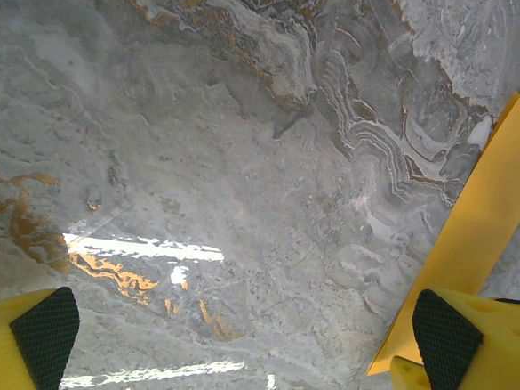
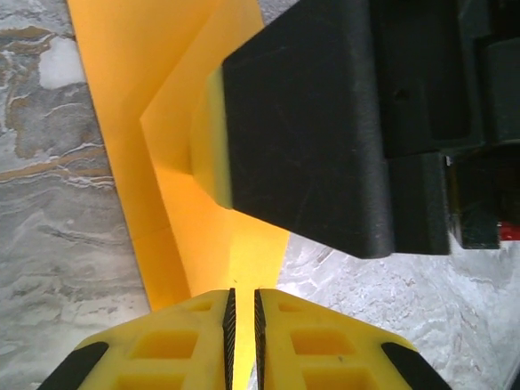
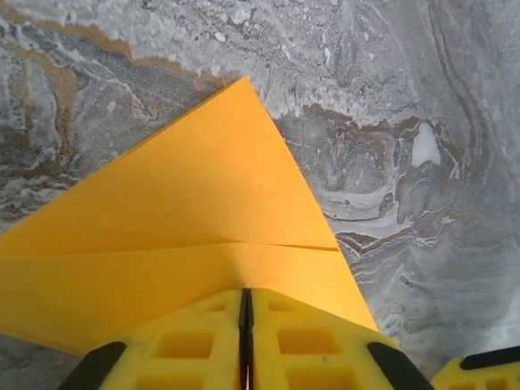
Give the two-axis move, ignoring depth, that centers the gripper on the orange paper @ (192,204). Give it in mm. 13 millimeters left and 30 millimeters up
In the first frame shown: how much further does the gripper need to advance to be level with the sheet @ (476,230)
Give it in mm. 120 millimeters
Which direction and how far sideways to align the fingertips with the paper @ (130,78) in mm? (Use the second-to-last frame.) 43 millimeters left
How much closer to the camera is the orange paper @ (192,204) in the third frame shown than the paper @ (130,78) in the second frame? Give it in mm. 46 millimeters
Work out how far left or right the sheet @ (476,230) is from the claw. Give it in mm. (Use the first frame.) 151 millimeters right
